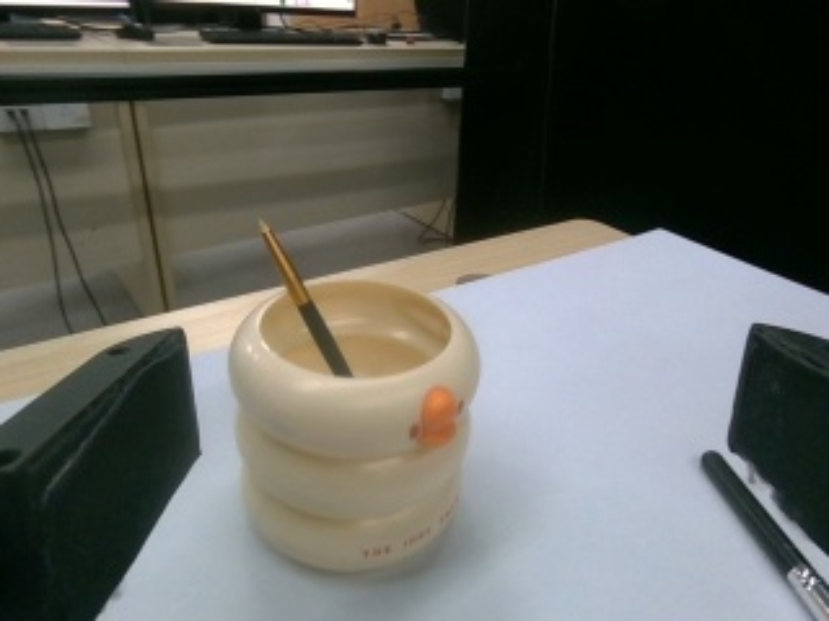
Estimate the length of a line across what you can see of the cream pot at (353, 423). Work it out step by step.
Real size ≈ 12.4 cm
Edge pixels: (353, 280), (353, 570)
Size in pixels = 570 − 280 = 290 px
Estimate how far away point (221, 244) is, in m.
1.509
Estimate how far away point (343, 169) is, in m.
1.650
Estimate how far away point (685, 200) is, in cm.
119.7
